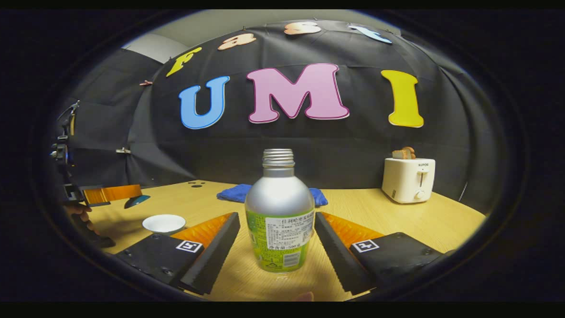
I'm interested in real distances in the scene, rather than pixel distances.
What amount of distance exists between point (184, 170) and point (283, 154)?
0.763 meters

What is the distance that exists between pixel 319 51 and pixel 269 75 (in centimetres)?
21.5

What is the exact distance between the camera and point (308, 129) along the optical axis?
0.498 m

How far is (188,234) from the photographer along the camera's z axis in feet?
0.292

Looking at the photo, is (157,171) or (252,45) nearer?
(252,45)

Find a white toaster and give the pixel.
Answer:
[409,179]

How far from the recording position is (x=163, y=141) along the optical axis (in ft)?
2.046

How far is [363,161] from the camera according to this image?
488mm

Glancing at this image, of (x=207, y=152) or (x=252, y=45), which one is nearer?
(x=252, y=45)

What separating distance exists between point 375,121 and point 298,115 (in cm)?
26.7

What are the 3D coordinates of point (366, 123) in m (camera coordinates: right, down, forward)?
(0.282, -0.134, 0.444)

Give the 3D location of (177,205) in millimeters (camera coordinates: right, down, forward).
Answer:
(-320, 162, 364)

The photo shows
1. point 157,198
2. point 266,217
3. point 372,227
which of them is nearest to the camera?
point 266,217

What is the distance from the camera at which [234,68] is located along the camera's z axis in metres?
0.484

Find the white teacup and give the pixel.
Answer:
[164,223]

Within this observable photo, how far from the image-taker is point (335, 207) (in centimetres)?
37.3

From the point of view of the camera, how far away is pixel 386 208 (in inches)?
12.19

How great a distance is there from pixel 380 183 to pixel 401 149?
0.169 m

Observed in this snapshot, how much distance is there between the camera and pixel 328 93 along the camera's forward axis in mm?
444
